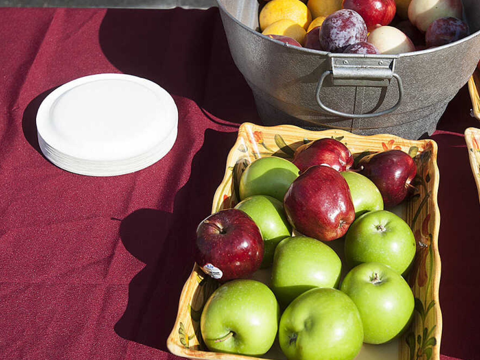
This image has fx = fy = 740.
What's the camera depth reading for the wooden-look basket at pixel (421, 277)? 31.8 inches
